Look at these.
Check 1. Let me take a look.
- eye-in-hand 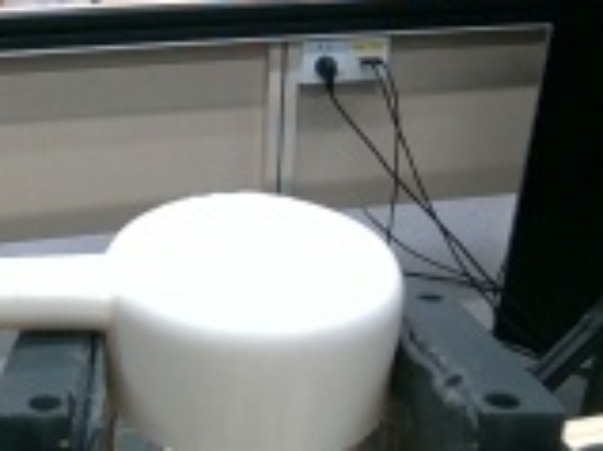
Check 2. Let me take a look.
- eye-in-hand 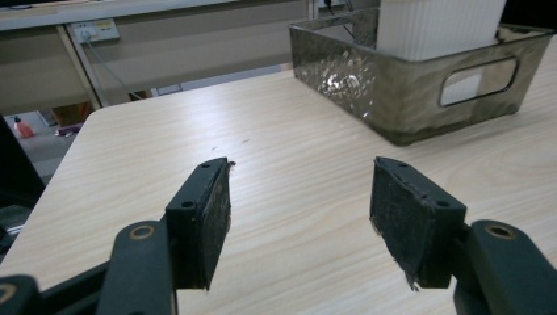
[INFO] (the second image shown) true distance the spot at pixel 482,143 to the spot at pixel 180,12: 1.46 metres
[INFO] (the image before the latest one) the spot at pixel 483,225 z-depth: 1.86 metres
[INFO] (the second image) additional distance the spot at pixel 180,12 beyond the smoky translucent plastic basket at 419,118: 1.12 metres
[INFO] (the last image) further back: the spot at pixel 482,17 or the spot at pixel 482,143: the spot at pixel 482,143
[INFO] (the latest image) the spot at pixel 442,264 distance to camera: 0.07 metres
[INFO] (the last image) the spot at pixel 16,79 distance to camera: 1.25 metres
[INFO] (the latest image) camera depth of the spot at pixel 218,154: 0.28 metres
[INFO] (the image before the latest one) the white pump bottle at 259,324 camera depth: 0.08 metres
